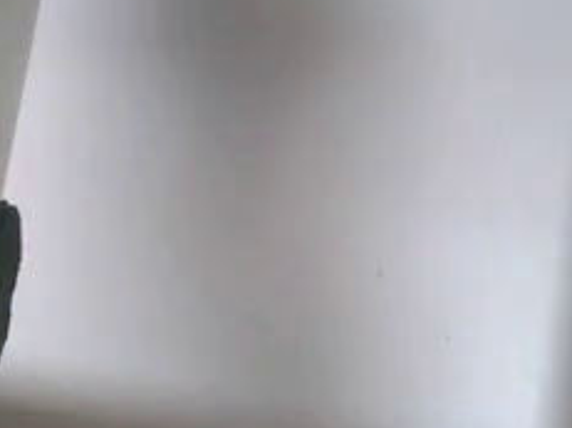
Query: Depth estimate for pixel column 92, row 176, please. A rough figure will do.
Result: About 17 inches from the camera.
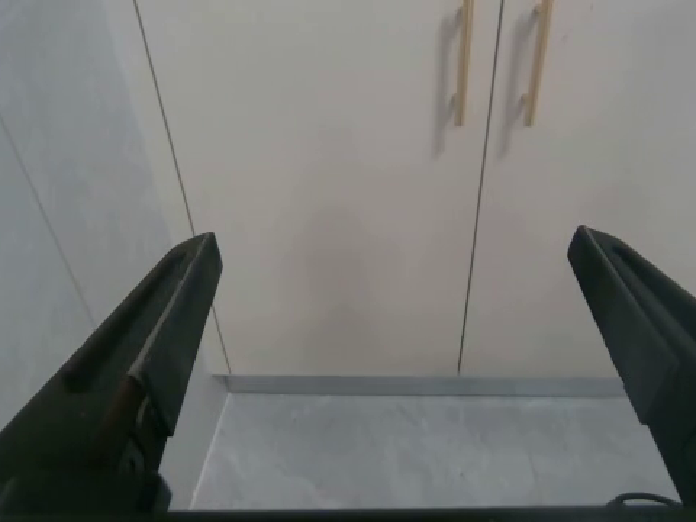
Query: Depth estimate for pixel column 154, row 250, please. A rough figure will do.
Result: About 25 inches from the camera.
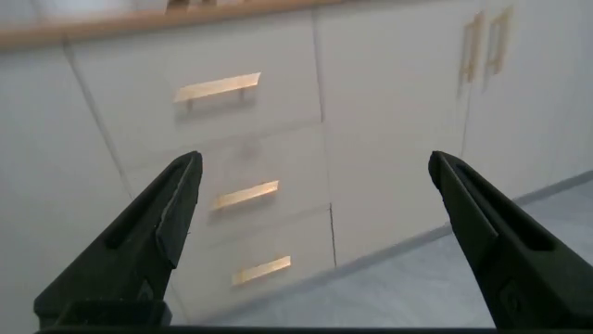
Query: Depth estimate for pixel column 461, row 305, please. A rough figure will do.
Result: About 30 inches from the camera.
